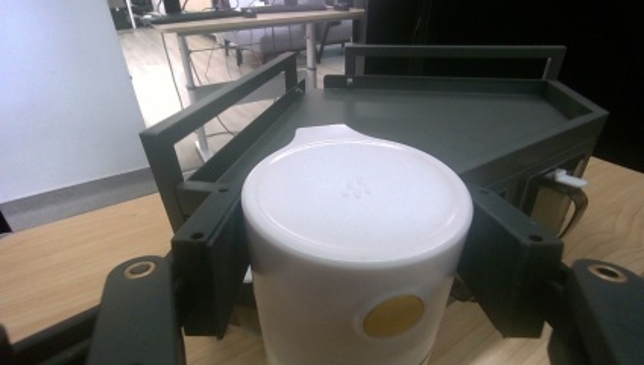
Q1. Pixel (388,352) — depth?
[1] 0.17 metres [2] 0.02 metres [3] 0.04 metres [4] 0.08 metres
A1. 4

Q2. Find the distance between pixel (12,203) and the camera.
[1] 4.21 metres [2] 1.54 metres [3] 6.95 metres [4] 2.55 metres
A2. 2

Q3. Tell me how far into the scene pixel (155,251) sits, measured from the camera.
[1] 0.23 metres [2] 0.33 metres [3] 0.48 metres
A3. 2

